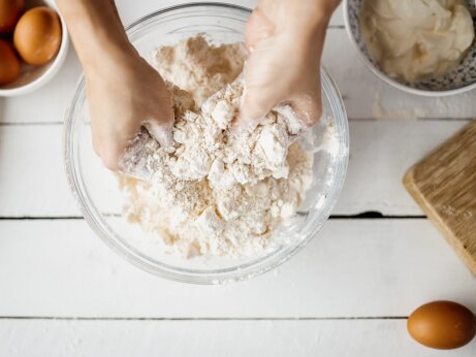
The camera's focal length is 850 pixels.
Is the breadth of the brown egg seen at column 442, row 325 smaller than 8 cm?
yes

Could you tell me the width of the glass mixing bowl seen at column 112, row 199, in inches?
9.4 in

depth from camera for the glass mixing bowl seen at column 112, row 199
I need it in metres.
0.727 m

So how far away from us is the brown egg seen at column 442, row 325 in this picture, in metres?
0.700 m

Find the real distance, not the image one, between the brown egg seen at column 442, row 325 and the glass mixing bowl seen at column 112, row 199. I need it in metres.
0.294 m

